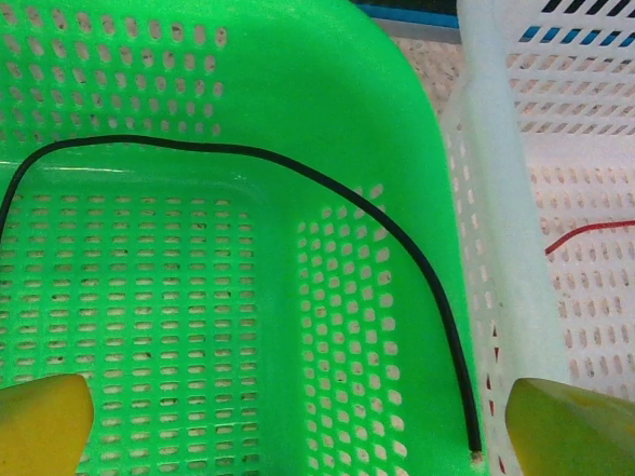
<question>For the TCP to reach the white basket seen at x=542, y=108, what translation is needed in the TCP frame?</question>
<answer>right by 5.2 inches, up by 1.4 inches, forward by 6.7 inches</answer>
<question>For the green basket seen at x=254, y=337, what's the left/right correction for the gripper?</question>
<answer>left by 0.8 inches</answer>
<question>Along the approach axis, how far is the green basket seen at x=254, y=337 ahead of the jaws?</question>
<answer>about 3.5 inches</answer>
